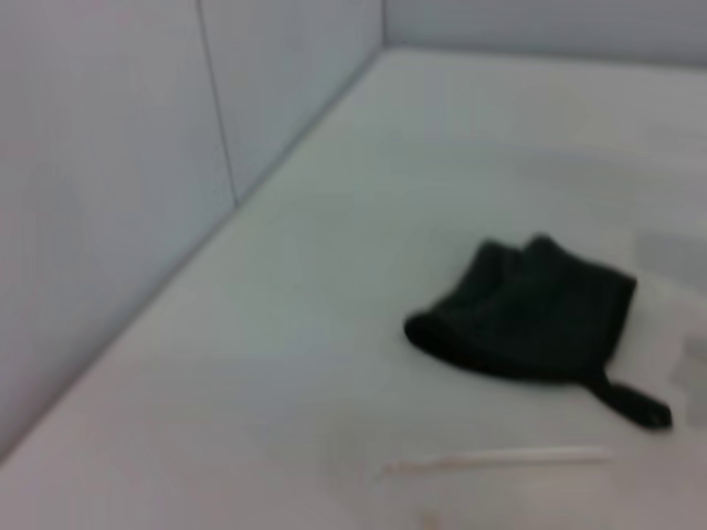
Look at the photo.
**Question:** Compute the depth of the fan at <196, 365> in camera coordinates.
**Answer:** Not in this picture

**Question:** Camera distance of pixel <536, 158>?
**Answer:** 59.2 centimetres

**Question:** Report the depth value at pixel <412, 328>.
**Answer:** 40.8 centimetres

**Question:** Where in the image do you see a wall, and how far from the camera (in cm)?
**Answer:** <134, 166>, 41.6 centimetres

